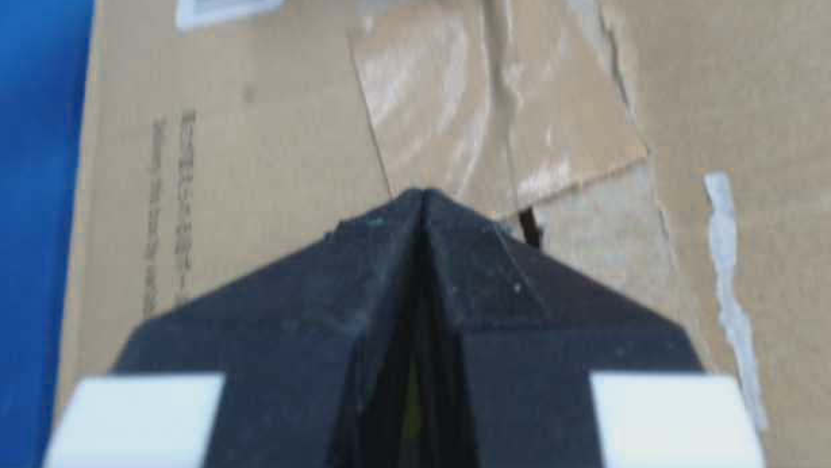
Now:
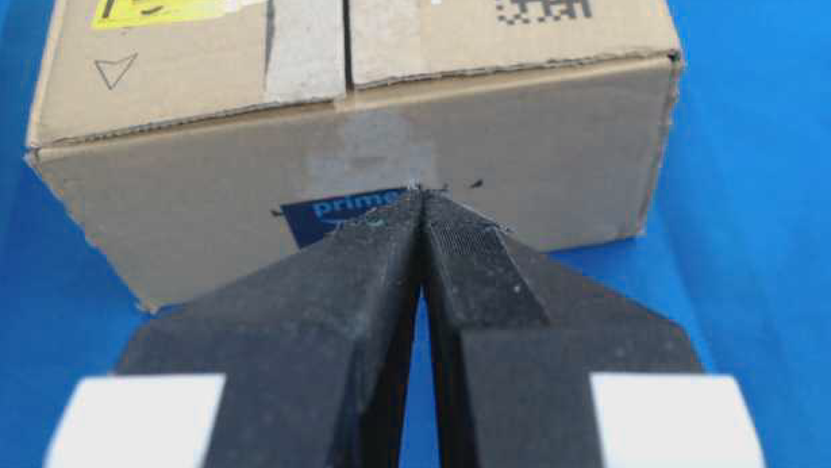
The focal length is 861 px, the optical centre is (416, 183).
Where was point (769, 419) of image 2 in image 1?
out of view
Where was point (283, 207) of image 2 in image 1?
out of view
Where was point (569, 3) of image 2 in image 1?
out of view
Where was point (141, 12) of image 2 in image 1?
hidden
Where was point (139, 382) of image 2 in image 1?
on the gripper
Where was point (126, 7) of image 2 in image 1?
hidden
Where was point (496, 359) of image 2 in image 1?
on the gripper
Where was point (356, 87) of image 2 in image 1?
out of view
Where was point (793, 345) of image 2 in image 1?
out of view
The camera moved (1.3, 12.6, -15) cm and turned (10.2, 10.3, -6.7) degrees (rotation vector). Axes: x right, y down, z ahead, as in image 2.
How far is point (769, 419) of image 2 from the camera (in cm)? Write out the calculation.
In image 1: out of view, so can't triangulate
Estimated depth ~ 29.0 cm
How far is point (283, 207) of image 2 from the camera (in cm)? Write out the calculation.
In image 1: out of view, so can't triangulate
Estimated depth ~ 29.3 cm
